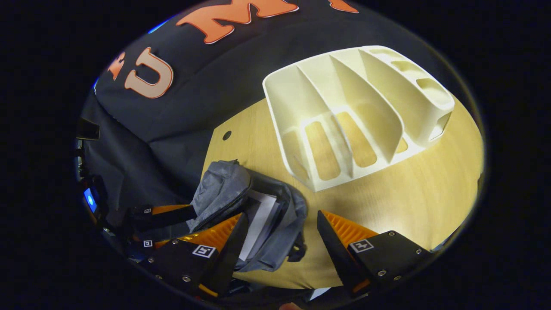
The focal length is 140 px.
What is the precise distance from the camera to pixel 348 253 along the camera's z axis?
0.061 meters

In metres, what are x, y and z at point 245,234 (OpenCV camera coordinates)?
(-0.036, 0.094, 0.130)

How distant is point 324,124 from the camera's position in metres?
0.322

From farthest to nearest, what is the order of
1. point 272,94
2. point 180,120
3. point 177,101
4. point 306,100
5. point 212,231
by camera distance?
point 180,120, point 177,101, point 306,100, point 272,94, point 212,231

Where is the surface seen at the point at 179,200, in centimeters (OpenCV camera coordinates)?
(-69.9, 33.6, 76.8)

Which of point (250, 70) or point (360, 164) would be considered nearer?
point (360, 164)

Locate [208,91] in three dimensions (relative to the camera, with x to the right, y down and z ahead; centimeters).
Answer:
(-29.4, -32.6, 47.3)

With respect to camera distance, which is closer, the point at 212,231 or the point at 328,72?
the point at 212,231

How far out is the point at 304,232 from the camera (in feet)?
0.725

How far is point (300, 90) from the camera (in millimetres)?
273

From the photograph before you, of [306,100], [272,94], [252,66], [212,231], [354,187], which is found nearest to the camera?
[212,231]

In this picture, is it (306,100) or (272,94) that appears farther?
(306,100)

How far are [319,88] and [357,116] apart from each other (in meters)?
0.118

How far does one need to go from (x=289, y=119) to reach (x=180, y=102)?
1.807 ft

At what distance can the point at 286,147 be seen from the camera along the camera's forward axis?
0.632ft

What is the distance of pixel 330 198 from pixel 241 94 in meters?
0.562

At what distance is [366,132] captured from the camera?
0.249 meters

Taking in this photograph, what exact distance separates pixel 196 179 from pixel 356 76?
3.400ft

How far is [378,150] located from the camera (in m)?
0.218

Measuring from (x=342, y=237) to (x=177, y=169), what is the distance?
1031 mm

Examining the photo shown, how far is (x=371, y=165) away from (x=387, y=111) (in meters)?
0.120

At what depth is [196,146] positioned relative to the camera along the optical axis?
0.781 metres

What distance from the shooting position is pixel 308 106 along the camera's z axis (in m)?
0.314
